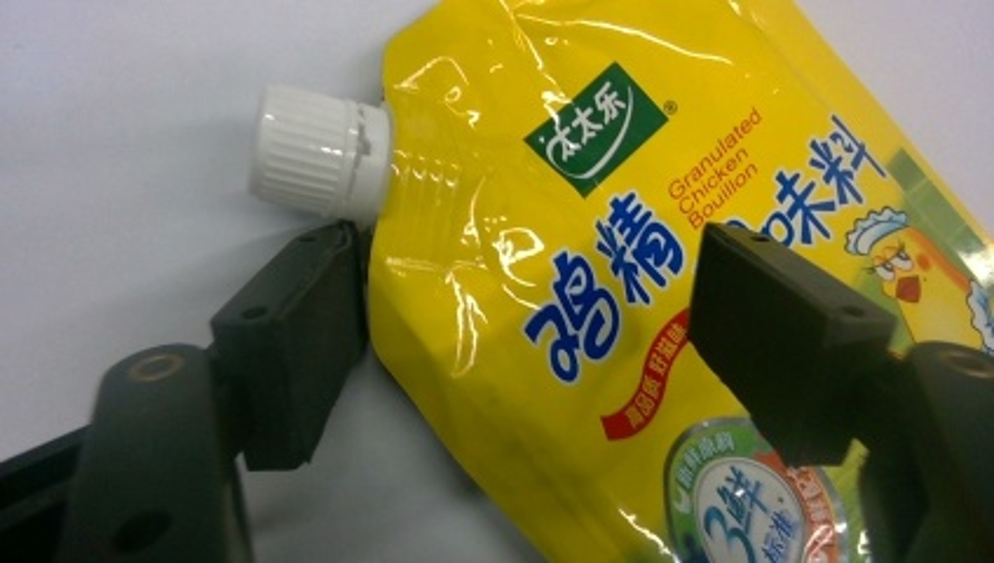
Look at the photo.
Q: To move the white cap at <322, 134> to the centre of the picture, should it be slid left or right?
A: right
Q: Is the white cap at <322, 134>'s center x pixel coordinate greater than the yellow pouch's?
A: no
